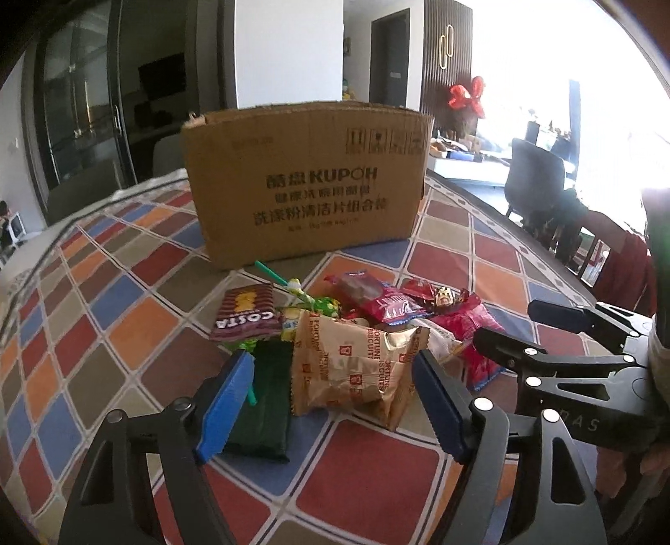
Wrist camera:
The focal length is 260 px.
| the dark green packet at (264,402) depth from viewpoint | 5.6 in |
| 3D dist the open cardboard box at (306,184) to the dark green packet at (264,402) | 6.9 in |
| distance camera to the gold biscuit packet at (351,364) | 5.3 in |
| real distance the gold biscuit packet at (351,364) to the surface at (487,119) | 114.9 in |
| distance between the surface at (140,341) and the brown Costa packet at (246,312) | 4.7 in |
